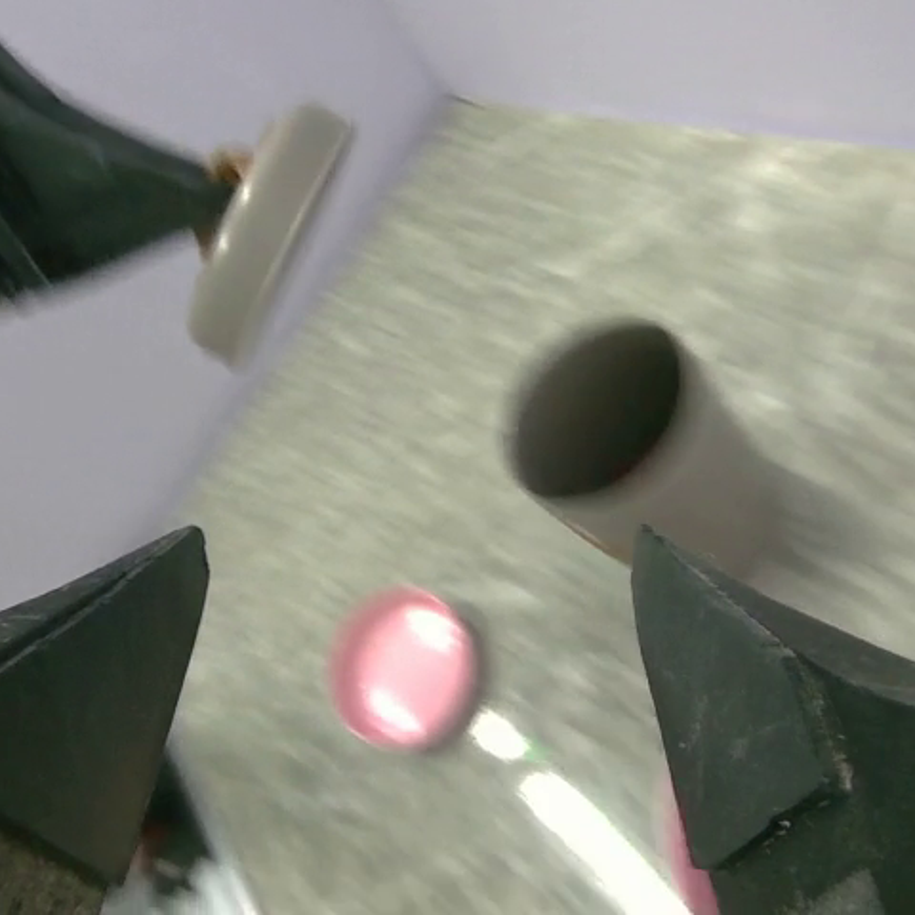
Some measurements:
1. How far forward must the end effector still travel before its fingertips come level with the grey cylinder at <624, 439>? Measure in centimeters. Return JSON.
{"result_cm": 22}
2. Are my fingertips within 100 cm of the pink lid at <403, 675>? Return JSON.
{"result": true}
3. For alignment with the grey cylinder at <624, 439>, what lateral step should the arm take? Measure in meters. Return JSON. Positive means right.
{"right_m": 0.11}
